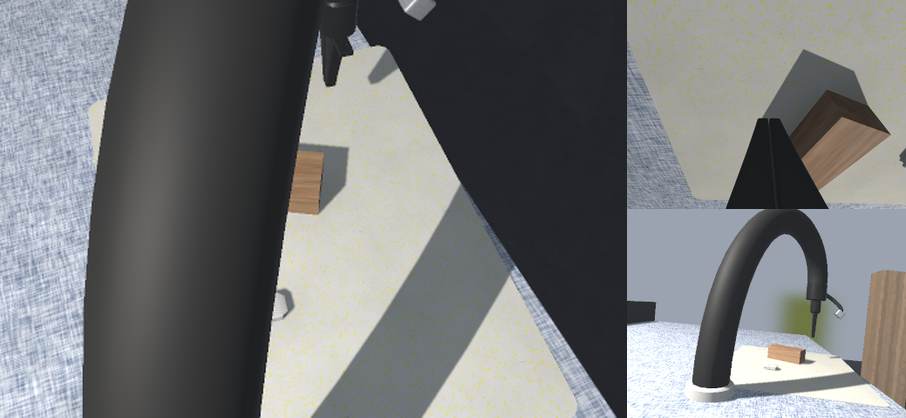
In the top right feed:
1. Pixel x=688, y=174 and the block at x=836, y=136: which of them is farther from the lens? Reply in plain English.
Pixel x=688, y=174 is further away.
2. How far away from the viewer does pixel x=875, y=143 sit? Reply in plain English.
7.2 in.
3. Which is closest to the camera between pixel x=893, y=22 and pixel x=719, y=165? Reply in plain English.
The nearer one is pixel x=893, y=22.
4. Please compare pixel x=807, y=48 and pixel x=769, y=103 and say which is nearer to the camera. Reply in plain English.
Pixel x=807, y=48 is closer.
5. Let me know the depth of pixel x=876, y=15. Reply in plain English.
6.0 in or so.
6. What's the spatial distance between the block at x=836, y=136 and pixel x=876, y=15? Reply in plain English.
I get 4.1 in.
